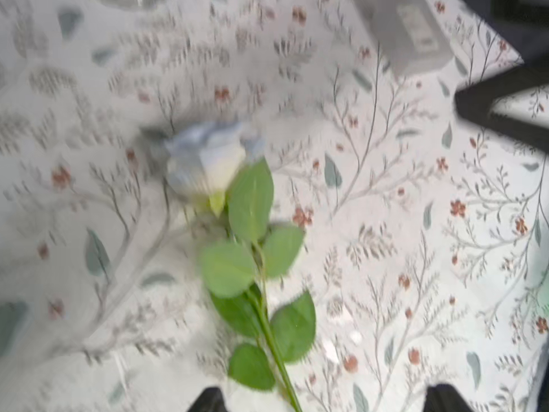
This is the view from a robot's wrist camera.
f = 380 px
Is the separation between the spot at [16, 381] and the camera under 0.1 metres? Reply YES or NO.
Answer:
NO.
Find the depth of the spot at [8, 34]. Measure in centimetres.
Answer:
33.0 centimetres.
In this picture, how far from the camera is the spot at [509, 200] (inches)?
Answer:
15.0 inches.
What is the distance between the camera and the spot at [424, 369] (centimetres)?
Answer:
30.9 centimetres.
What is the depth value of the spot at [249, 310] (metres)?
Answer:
0.282 metres.
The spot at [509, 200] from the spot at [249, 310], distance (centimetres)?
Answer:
29.6 centimetres.
